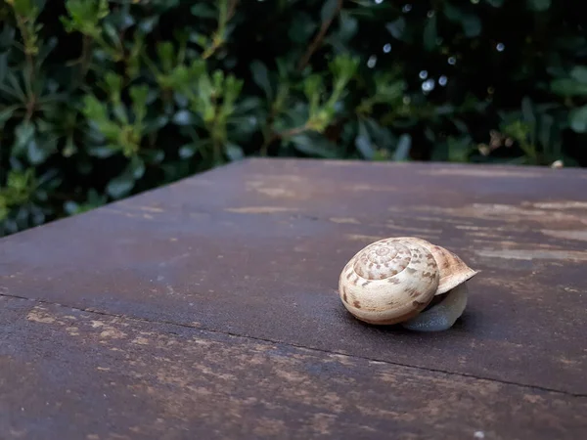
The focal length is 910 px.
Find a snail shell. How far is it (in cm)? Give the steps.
Pixel: (399, 279)
Edge pixels: (339, 293), (466, 264)
Size in the image = sqrt((466 - 339)^2 + (293 - 264)^2) = 130 px
True size: about 2.8 cm
Depth = focal length * true size / size in the image = 910 * 2.8 / 130 = 19.6 cm
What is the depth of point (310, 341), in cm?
19.2
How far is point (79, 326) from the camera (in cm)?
19.6
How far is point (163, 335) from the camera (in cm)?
19.3
